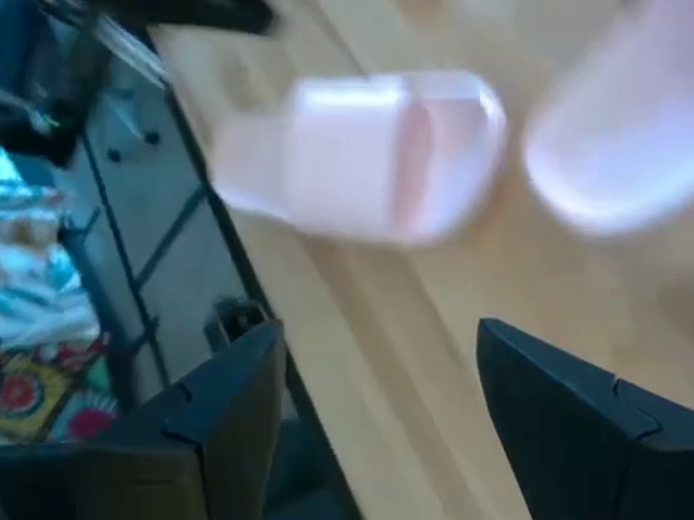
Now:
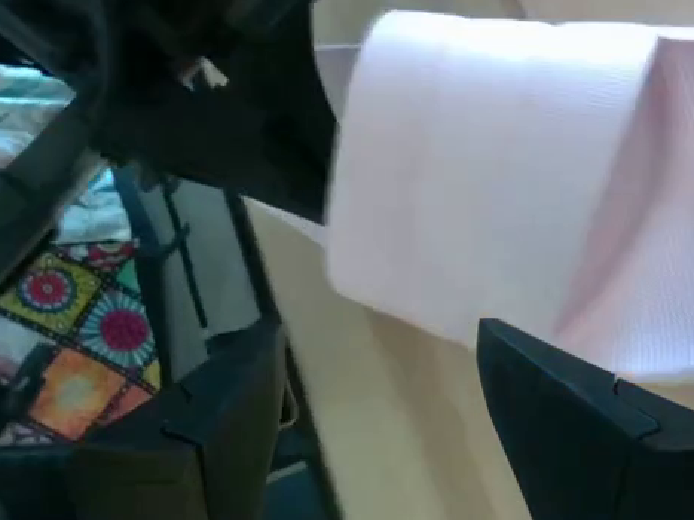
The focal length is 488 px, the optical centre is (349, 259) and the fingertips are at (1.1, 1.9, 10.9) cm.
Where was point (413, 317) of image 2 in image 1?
[331, 223]
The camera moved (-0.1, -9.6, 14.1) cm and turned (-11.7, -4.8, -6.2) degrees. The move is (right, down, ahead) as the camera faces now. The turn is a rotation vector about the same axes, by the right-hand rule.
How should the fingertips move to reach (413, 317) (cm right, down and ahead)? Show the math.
In image 1: (331, 223)
Lens distortion: small
Without the rotation = (331, 223) rotated by (11.7, 4.8, 6.2) degrees = (382, 120)
Disparity in y = 120 - 317 = -197 px
Pixels from centre = 120 - 259 = -139 px
Depth = (focal length * move down - pixels from centre * move ahead) / disparity = (488 * (-9.6) - (-139) * 14.1) / (-197) = (-4684.8 - (-1959.9)) / (-197) = -2724.9 / (-197) = 13.8 cm
Right of the camera = (x - centre x) * depth / focal length = (413 - 349) * 13.8 / 488 = 1.8 cm
Down from the camera = (y - centre y) * depth / focal length = (317 - 259) * 13.8 / 488 = 1.6 cm
Offset = (right, down, depth) - fingertips = (1.8, 1.6, 13.8) - (1.1, 1.9, 10.9) = (0.7, -0.3, 2.9) cm
Between the fingers? no
